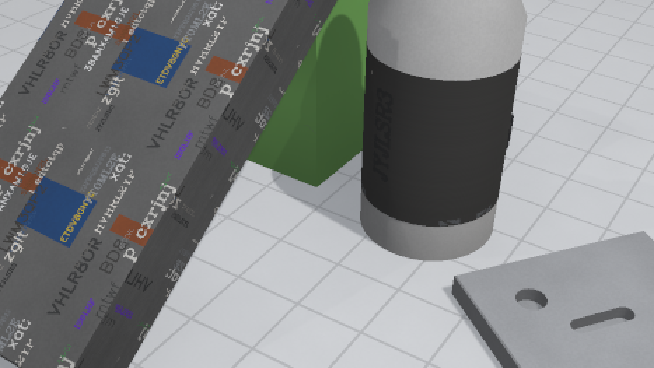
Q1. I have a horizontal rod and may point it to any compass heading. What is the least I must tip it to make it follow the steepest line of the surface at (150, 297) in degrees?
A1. 90

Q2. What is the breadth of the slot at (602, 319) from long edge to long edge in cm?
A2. 0.6

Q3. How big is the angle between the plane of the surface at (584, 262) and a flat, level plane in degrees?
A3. 0

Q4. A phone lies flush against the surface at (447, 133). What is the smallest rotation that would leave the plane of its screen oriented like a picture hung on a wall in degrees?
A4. 0

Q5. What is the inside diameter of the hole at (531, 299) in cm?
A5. 1.0

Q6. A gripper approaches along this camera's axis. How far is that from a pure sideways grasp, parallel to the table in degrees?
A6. 35

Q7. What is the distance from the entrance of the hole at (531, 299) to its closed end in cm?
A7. 0.5

